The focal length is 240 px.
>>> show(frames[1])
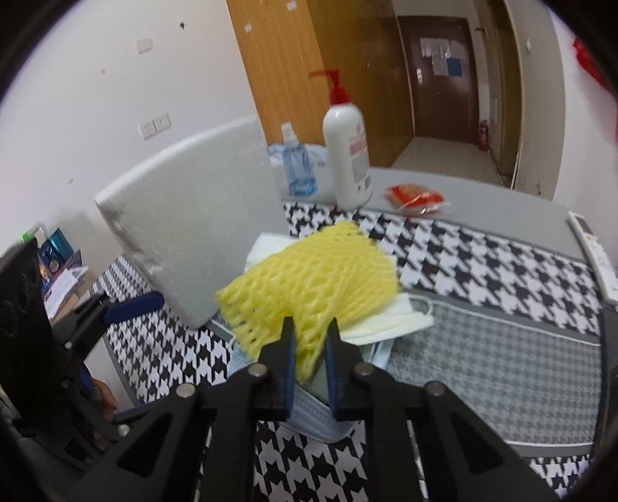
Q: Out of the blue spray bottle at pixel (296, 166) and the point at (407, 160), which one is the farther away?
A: The point at (407, 160) is more distant.
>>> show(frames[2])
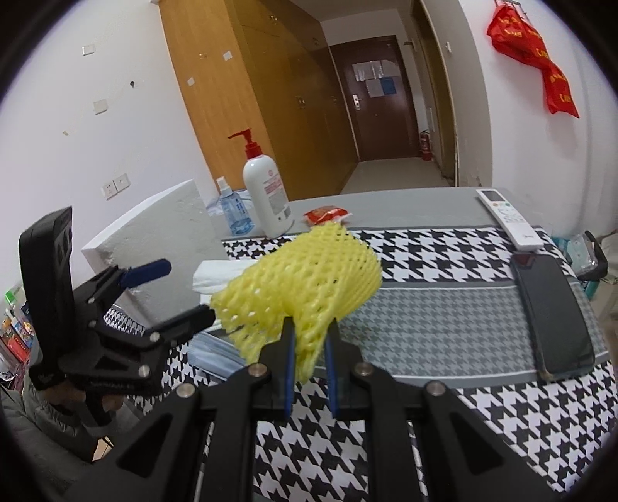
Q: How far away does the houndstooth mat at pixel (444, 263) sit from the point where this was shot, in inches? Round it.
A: Roughly 10 in.
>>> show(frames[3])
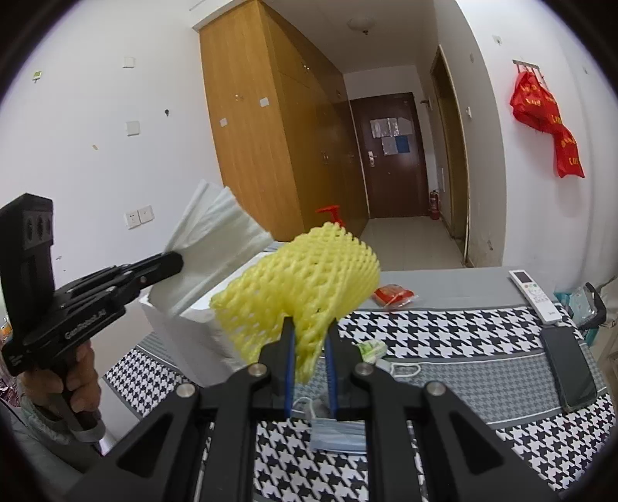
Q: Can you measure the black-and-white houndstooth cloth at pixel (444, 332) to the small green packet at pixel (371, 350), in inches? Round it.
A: Roughly 5 in in a straight line.
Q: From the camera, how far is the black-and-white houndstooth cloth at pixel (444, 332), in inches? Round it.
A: Its depth is about 13 in.
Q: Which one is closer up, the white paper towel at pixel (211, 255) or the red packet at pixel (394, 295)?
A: The closer one is the white paper towel.
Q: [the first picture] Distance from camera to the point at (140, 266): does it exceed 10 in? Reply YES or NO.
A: NO
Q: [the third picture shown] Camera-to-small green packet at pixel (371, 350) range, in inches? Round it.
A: Depth: 12 in.
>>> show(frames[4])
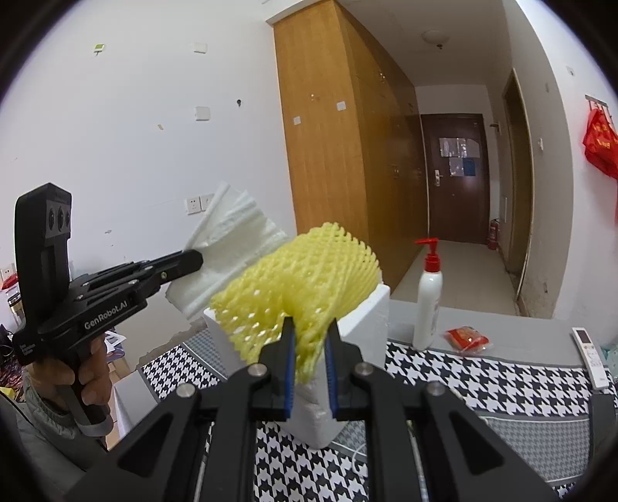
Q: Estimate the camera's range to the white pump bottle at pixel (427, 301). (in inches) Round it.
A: Its depth is about 14 in.
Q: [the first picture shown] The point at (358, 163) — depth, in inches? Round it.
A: About 11 in from the camera.
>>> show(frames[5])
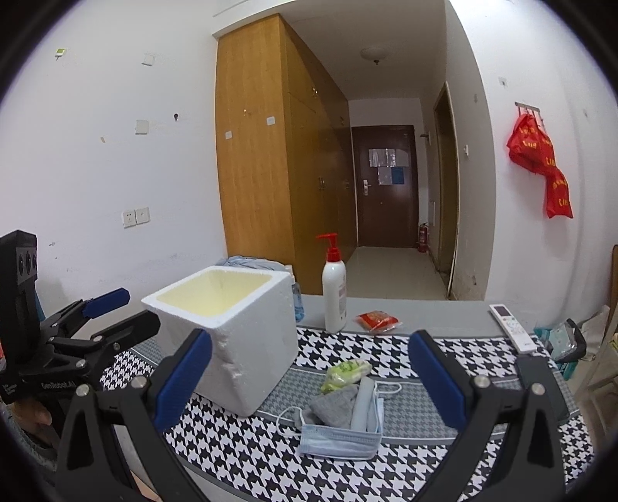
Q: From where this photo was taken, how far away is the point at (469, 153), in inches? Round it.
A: 51 in from the camera.
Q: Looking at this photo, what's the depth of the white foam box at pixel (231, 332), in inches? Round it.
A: 10 in.
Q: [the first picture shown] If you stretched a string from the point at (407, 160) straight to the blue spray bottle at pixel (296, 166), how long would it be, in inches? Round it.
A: Roughly 99 in in a straight line.
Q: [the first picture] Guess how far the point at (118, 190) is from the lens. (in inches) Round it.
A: Approximately 5 in.
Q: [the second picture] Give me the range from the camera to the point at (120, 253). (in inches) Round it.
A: Close to 8 in.
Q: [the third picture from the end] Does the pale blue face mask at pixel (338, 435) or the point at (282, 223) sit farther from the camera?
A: The point at (282, 223) is further away.
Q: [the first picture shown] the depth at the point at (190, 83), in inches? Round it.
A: 37 in, roughly.
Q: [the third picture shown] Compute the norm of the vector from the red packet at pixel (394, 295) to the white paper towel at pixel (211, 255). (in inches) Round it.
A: Straight line: 14 in.
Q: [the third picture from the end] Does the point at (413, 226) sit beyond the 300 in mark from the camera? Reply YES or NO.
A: NO
